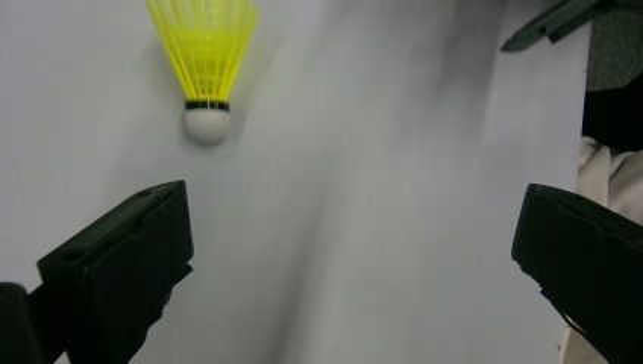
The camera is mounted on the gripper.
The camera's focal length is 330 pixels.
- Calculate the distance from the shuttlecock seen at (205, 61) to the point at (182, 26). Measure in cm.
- About 2.1 cm
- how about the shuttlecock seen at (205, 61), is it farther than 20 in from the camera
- No
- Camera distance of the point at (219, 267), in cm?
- About 19.9 cm
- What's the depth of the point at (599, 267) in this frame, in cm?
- About 6.7 cm
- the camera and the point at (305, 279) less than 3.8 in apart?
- No
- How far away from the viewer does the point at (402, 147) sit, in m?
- About 0.227 m
